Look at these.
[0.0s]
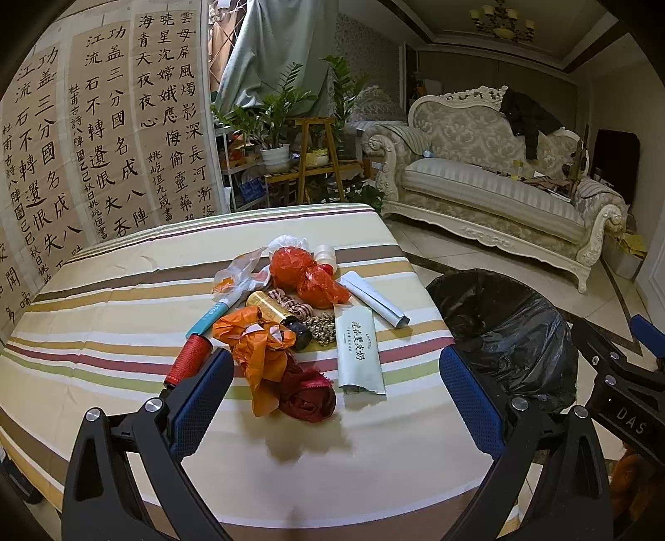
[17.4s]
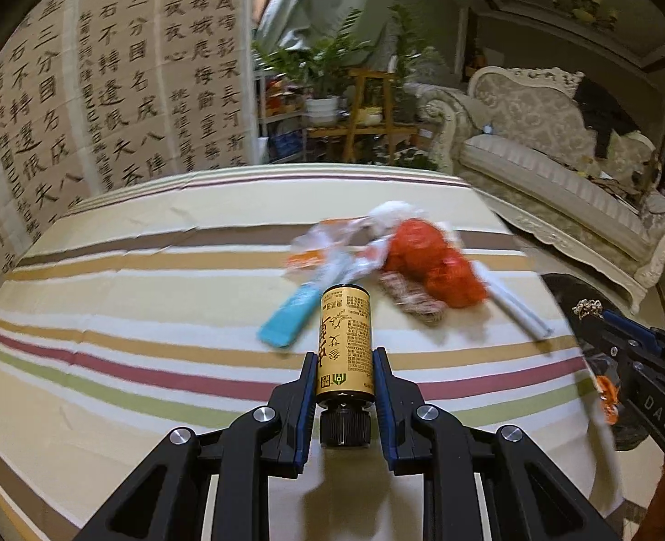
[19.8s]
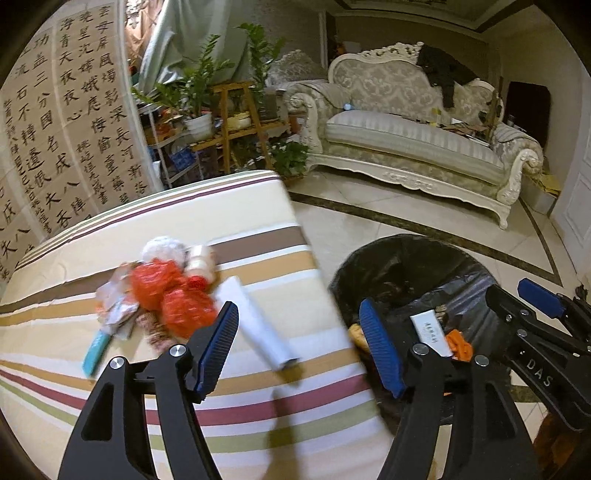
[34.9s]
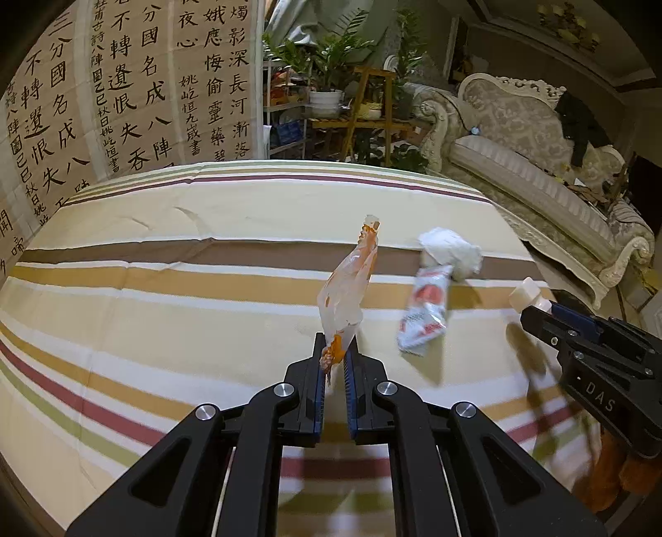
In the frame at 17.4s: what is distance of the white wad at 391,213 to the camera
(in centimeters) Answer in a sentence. Relative to the camera, the white wad at 391,213 sits at a depth of 22.6 centimetres.
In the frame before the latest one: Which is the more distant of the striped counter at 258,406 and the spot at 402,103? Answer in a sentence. As for the striped counter at 258,406 and the spot at 402,103, the farther away is the spot at 402,103.
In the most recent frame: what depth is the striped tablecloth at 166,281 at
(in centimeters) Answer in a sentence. The image puts the striped tablecloth at 166,281 at a depth of 16.8 centimetres.
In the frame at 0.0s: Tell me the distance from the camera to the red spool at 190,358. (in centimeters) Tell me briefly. The red spool at 190,358 sits 17.1 centimetres from the camera.
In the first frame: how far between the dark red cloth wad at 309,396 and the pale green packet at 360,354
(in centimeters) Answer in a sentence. Going straight from the dark red cloth wad at 309,396 to the pale green packet at 360,354 covers 5.6 centimetres.
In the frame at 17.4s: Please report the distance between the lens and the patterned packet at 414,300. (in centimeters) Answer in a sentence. From where the picture was taken, the patterned packet at 414,300 is about 17.8 centimetres away.
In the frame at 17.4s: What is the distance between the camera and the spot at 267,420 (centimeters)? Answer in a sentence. The image puts the spot at 267,420 at a depth of 7.1 centimetres.
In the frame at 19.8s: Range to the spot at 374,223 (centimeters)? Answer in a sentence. Along the camera's viewing axis, the spot at 374,223 is 123.2 centimetres out.
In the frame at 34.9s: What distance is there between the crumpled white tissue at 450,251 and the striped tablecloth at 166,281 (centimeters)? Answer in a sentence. The 3D distance between the crumpled white tissue at 450,251 and the striped tablecloth at 166,281 comes to 22.0 centimetres.
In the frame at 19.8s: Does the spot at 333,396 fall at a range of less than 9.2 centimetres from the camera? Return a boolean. false
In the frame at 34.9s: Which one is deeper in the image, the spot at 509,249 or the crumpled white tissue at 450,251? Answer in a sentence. In terms of distance to the camera, between the crumpled white tissue at 450,251 and the spot at 509,249 the larger belongs to the spot at 509,249.
